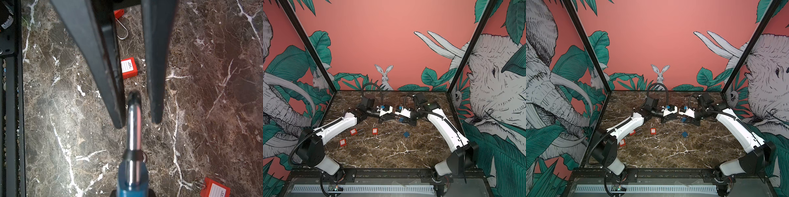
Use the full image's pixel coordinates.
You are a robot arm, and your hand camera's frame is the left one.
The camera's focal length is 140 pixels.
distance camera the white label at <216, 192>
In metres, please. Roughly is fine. 0.28 meters.
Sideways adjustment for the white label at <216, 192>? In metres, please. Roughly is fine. Right: 0.18 meters.
